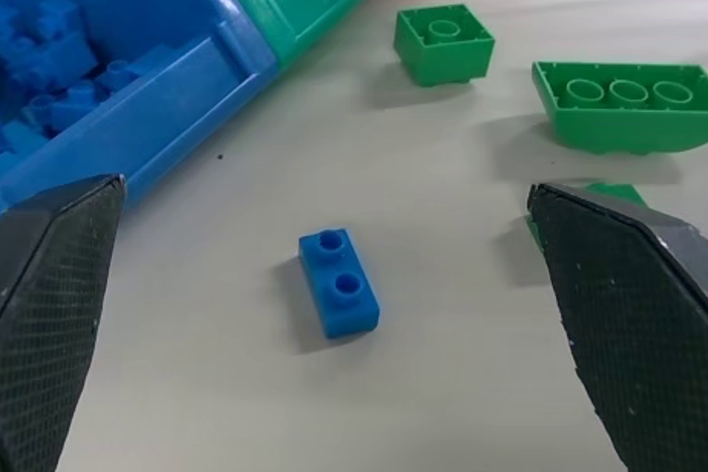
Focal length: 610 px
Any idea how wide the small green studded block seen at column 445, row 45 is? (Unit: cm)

The real-world width of the small green studded block seen at column 445, row 45 is close to 4.2 centimetres.

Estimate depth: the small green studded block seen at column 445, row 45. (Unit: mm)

From where the picture was taken, the small green studded block seen at column 445, row 45 is about 246 millimetres away.

